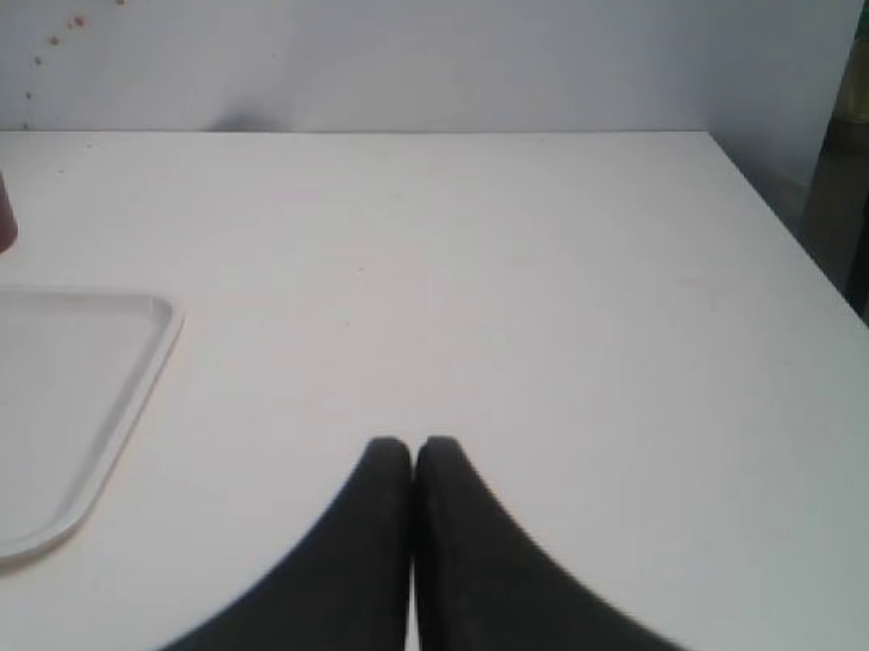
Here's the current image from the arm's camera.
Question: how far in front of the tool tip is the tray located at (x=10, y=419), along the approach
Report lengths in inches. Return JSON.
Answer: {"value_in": 9.9}

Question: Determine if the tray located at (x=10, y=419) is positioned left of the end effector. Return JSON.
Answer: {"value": true}

